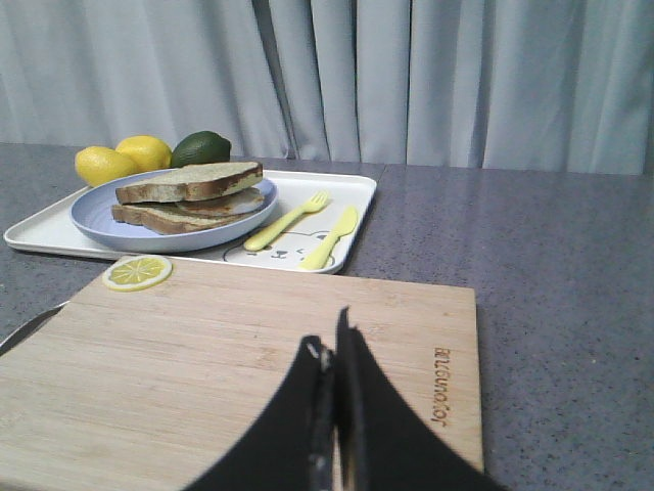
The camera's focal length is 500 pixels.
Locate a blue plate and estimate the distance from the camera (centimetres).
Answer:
(x=165, y=237), 48 centimetres
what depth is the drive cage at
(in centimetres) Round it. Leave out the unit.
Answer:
can't see any drive cage
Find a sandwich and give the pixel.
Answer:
(x=189, y=193)
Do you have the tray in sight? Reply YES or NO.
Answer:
YES
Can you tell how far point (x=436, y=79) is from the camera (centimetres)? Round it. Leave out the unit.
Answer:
70
